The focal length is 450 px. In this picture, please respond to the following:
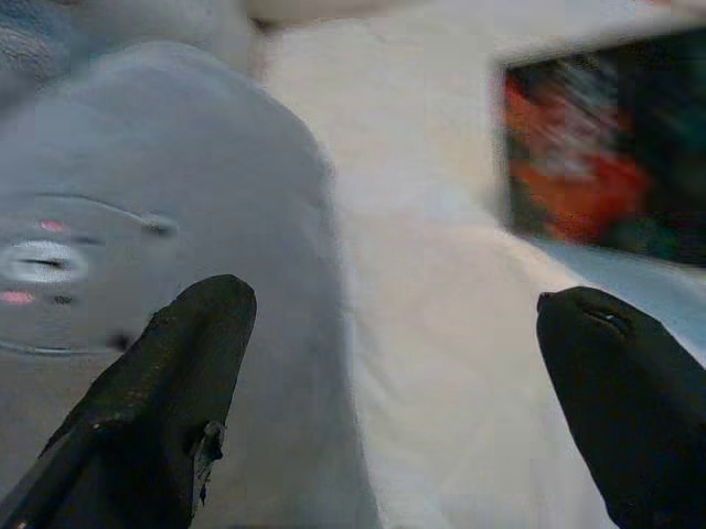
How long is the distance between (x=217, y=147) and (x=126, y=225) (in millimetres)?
88

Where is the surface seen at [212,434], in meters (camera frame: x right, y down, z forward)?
(-0.025, 0.029, 0.078)

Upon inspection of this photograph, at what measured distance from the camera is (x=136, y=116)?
0.813 feet

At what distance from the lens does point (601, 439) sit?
7.7 centimetres

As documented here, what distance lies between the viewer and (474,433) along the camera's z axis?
0.927 feet

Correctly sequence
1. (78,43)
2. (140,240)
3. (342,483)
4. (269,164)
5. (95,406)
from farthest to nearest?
1. (78,43)
2. (269,164)
3. (342,483)
4. (140,240)
5. (95,406)

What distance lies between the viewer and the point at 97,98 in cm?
25.0

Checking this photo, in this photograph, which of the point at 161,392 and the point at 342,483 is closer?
the point at 161,392

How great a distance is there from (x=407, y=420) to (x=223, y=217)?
0.173m

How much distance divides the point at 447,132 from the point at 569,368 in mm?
513

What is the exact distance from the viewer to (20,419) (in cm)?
14.9

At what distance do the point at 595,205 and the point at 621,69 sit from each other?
93 mm

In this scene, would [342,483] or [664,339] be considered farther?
[342,483]

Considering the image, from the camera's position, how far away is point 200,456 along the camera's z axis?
7.3 cm

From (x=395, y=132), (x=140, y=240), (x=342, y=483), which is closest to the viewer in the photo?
(x=140, y=240)

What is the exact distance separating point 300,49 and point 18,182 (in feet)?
2.618

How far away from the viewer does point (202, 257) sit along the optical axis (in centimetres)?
20.9

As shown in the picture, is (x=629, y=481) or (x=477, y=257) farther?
(x=477, y=257)

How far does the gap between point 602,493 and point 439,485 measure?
0.215 metres

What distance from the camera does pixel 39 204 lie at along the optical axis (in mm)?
186

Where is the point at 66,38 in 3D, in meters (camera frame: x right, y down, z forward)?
(-0.233, -0.185, 0.358)

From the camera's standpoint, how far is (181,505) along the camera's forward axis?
68mm

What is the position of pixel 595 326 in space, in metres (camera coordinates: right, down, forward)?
(0.043, 0.011, 0.080)
